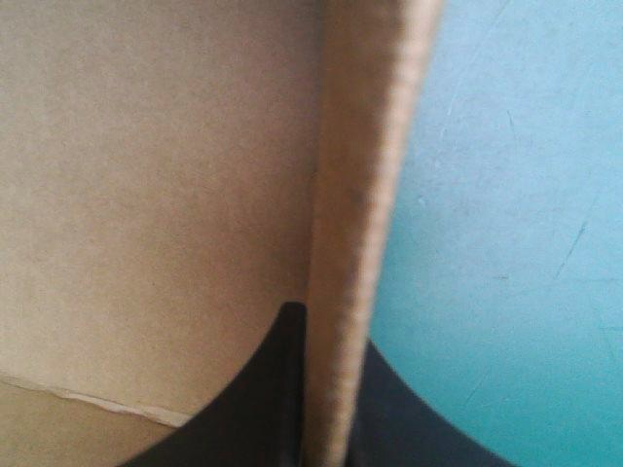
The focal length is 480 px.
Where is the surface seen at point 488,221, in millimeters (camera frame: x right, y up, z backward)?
(77, -5, -209)

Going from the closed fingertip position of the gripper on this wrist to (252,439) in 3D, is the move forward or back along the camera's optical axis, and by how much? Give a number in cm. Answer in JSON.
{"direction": "back", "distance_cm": 5.7}

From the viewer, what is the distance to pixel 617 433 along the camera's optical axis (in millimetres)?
217

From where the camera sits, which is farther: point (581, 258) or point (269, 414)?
point (581, 258)

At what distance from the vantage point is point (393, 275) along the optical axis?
215 mm

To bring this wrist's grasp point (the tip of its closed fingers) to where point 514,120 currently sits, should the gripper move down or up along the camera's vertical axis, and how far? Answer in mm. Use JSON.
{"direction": "up", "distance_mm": 70}

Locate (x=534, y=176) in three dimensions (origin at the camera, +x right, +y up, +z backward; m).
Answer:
(0.095, 0.015, -0.205)

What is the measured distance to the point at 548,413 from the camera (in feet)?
0.718

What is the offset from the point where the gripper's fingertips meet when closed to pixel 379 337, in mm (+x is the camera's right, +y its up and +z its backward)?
(30, -26, -98)

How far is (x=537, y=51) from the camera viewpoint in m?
0.198

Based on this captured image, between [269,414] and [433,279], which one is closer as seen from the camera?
[269,414]

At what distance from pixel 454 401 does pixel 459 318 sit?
4.0 centimetres

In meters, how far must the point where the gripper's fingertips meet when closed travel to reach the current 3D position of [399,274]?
0.100

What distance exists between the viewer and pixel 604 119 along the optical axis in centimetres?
19.9

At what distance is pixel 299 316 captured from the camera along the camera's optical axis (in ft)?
0.355

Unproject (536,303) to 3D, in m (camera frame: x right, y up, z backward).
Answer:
(0.099, -0.040, -0.212)

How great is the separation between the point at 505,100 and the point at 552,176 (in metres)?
0.038

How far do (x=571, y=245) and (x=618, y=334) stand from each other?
4.5cm

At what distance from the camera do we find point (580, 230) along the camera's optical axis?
20.6 cm

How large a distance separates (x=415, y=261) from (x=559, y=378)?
83mm

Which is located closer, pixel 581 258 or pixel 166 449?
pixel 166 449

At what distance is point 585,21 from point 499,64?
0.036m

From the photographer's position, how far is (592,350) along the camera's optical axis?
213 mm

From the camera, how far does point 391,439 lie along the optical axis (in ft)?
0.216
